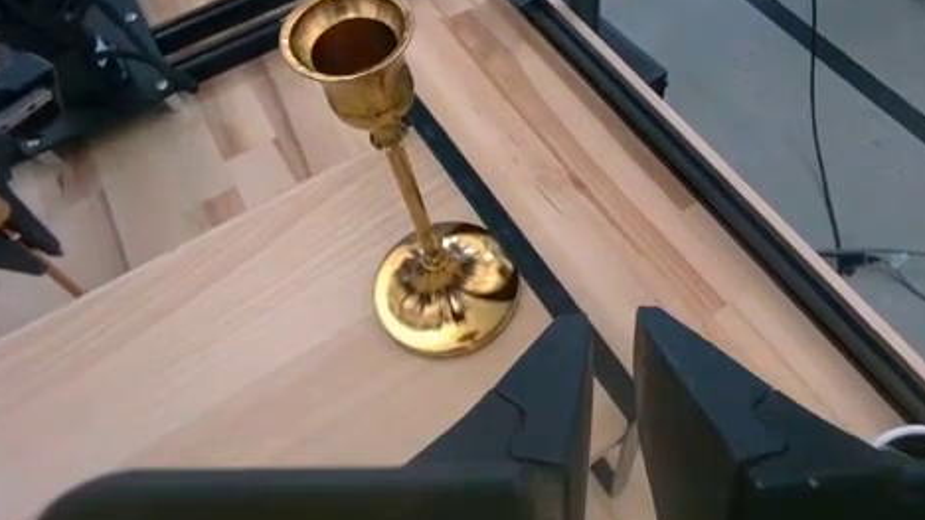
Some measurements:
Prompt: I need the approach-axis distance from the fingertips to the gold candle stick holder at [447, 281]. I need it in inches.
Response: 6.1

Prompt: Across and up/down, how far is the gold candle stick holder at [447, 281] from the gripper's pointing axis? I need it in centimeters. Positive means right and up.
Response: -5.7, -6.6

